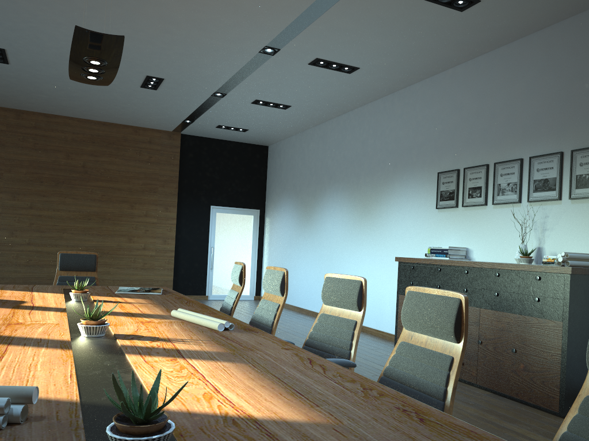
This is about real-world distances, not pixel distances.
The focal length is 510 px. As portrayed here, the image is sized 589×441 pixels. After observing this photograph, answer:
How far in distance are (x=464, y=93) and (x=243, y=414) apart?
5.93 m

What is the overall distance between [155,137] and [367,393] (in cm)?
1028

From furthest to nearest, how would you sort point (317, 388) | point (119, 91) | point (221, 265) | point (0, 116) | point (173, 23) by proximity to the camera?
point (221, 265), point (0, 116), point (119, 91), point (173, 23), point (317, 388)

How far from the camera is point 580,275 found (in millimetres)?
4187

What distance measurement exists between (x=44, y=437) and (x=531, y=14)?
18.3 ft

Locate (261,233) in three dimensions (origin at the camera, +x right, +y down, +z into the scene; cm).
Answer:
(-79, -24, 1221)

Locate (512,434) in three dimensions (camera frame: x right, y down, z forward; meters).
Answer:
(1.58, 1.38, 3.69)

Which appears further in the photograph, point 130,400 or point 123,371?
point 123,371

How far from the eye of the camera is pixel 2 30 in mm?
6129

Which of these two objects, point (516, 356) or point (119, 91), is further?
point (119, 91)

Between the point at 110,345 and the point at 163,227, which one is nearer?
the point at 110,345

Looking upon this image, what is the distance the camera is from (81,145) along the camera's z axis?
10402mm

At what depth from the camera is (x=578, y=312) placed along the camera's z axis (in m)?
4.18

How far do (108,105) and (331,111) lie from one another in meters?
4.06

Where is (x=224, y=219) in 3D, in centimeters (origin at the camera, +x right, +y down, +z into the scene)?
(-164, -58, 1183)

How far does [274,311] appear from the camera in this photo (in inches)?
146

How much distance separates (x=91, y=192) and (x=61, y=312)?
7.95 meters

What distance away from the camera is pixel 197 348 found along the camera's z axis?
2.27m

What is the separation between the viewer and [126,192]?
10.8 meters

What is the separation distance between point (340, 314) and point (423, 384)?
107 cm

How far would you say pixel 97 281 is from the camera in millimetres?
5435

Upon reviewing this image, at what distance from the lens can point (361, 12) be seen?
5205 mm

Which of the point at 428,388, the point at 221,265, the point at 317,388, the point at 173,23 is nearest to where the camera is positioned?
the point at 317,388
